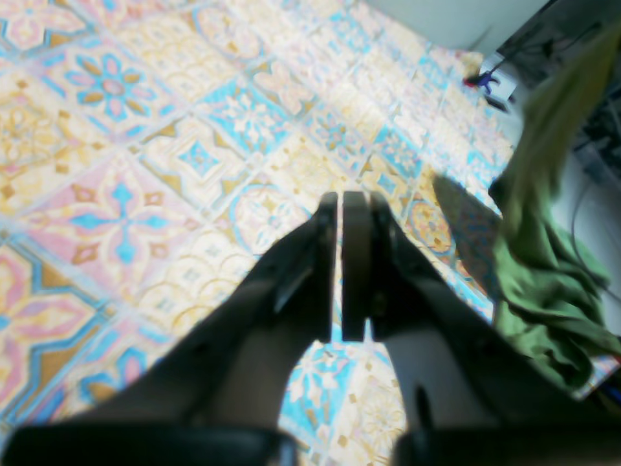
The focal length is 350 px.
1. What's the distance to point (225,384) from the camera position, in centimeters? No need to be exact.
6
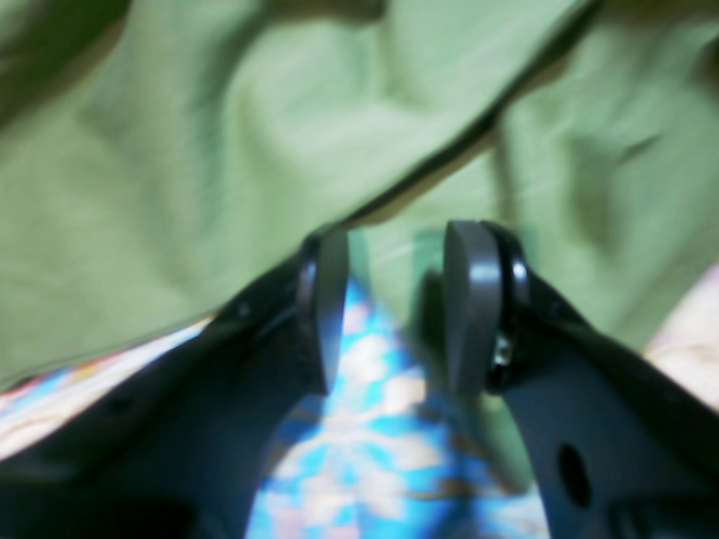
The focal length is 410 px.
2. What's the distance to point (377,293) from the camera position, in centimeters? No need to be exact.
14
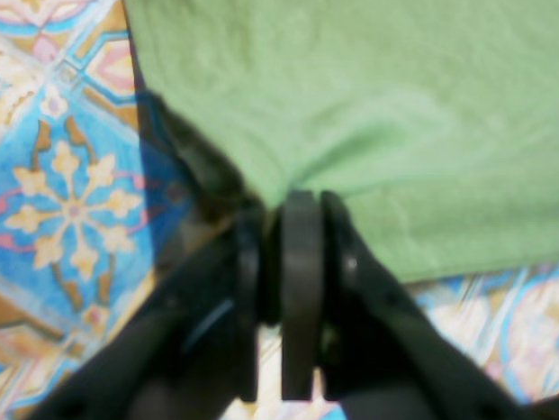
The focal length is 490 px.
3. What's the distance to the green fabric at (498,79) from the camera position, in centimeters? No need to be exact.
26
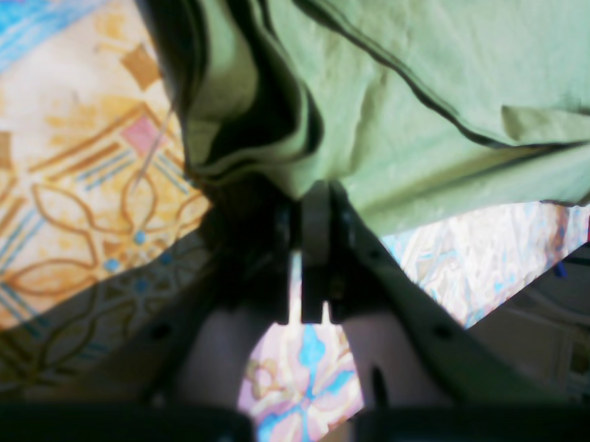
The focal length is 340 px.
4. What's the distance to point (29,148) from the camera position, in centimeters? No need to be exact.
7
